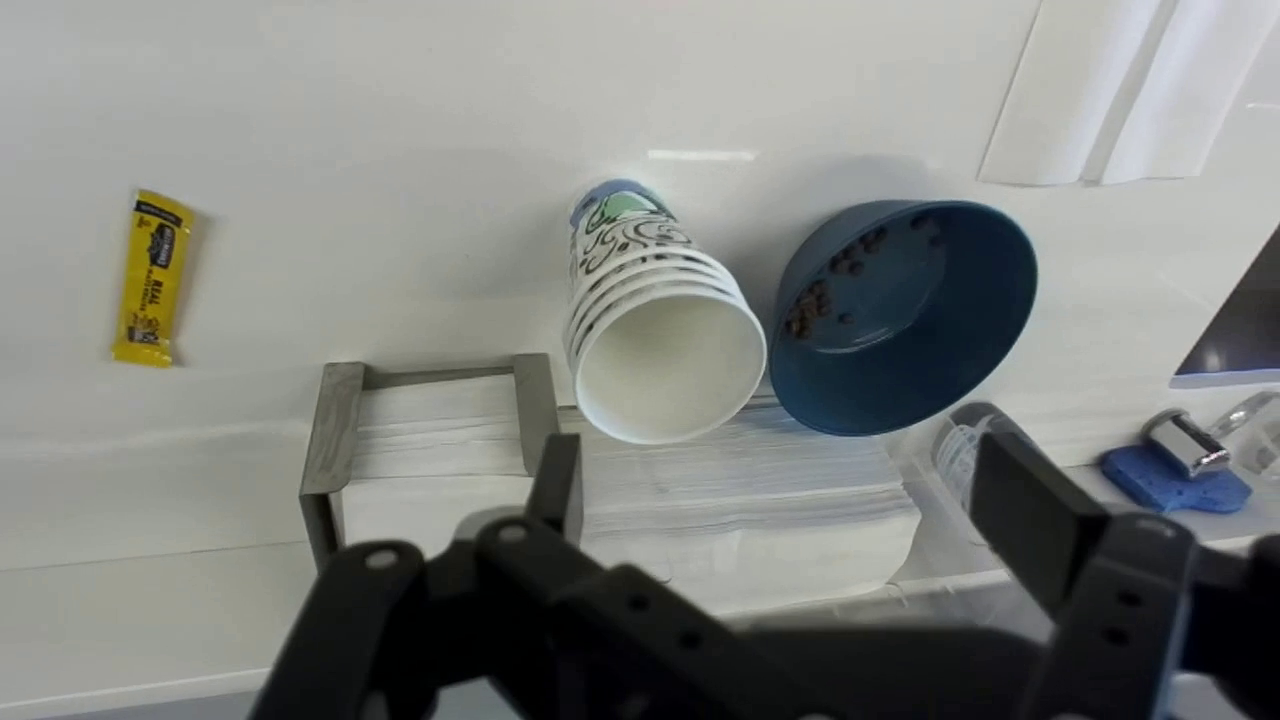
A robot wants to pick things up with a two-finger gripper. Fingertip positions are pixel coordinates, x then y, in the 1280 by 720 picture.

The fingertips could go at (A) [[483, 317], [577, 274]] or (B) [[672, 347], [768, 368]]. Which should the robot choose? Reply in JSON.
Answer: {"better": "B", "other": "misses"}

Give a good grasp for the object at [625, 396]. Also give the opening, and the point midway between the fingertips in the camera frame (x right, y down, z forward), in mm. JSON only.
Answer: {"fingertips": [[553, 351], [717, 251]], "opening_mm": 90, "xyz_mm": [-6, -29, 341]}

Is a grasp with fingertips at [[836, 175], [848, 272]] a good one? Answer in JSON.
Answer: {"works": true}

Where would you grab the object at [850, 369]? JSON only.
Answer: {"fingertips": [[760, 393], [826, 345]]}

